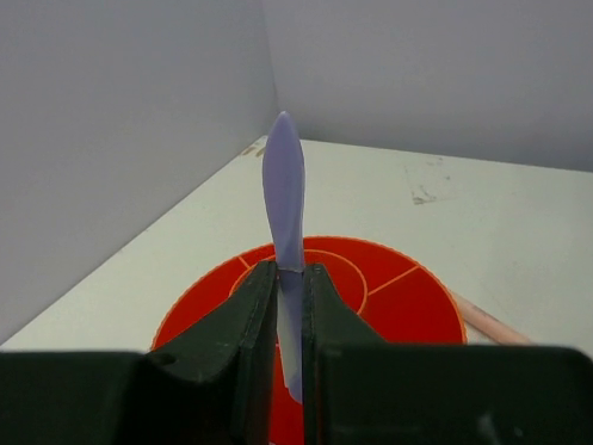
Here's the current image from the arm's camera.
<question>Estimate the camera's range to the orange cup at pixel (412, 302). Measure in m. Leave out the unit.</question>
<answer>0.241</answer>
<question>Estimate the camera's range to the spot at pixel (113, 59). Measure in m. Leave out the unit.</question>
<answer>0.420</answer>
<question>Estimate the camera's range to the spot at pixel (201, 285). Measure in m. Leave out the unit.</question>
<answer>0.258</answer>
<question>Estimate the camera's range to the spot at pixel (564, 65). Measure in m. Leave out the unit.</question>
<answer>0.464</answer>
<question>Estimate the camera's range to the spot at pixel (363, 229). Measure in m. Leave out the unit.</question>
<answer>0.436</answer>
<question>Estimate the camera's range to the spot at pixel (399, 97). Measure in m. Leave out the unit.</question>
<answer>0.569</answer>
